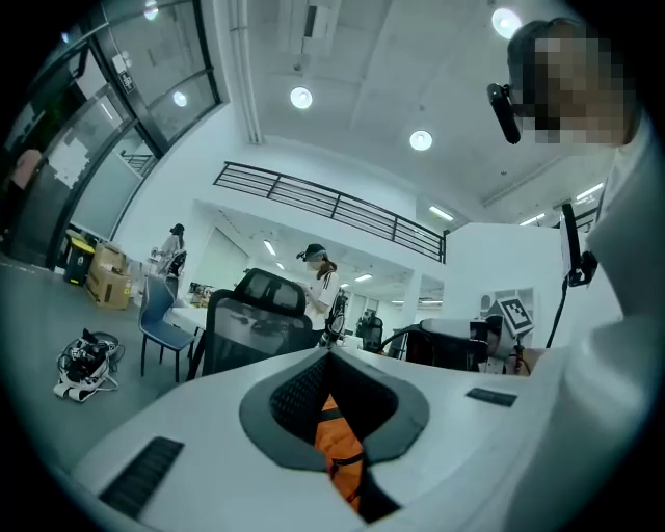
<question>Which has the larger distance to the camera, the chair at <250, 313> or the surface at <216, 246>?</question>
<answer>The surface at <216, 246>.</answer>
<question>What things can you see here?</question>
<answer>People, chairs, a cardboard box, a bin, cables, ceiling lights, a railing, glass doors</answer>
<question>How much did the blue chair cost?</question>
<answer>The photo can't show its price.</answer>
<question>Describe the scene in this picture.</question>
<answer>This is a fisheye view of a bright indoor workspace with white walls, round ceiling lights and a black railing along an upper level. Someone with a blurred face is close to the camera on the right, and other people in dark caps stand further back. There are chairs, a pale table surface, a cardboard box and a heap of cables and equipment on the floor.</answer>
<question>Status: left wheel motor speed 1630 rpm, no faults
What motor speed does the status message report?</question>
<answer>The left wheel motor speed is reported as 1630 rpm.</answer>
